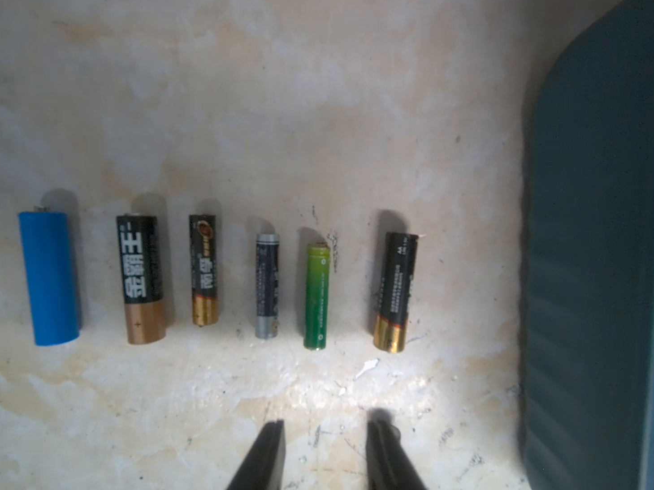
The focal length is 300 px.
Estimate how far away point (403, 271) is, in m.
0.125
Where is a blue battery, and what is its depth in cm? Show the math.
Pixel: (44, 227)
Edges: (42, 211), (58, 344)
Span in pixels = sqrt((58 - 42)^2 + (344 - 211)^2) = 134 px
Physical span: about 4.8 cm
Distance from the camera = focal length * physical span / span in pixels = 300 * 4.8 / 134 = 10.7 cm
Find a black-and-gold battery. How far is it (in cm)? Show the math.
Pixel: (202, 224)
Edges: (202, 214), (206, 325)
Span in pixels = sqrt((206 - 202)^2 + (325 - 214)^2) = 111 px
Physical span: about 4.3 cm
Distance from the camera = focal length * physical span / span in pixels = 300 * 4.3 / 111 = 11.6 cm
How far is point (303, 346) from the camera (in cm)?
13.9
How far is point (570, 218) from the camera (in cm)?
11.0
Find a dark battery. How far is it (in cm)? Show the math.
Pixel: (268, 240)
Edges: (266, 338), (267, 233)
Span in pixels = sqrt((267 - 266)^2 + (338 - 233)^2) = 105 px
Physical span: about 4.2 cm
Distance from the camera = focal length * physical span / span in pixels = 300 * 4.2 / 105 = 12.0 cm
